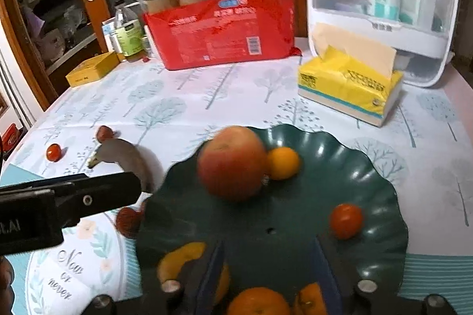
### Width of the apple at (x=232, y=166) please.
6.3 cm.

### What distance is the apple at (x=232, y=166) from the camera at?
19.4 cm.

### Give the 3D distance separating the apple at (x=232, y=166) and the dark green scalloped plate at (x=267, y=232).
6.8 cm.

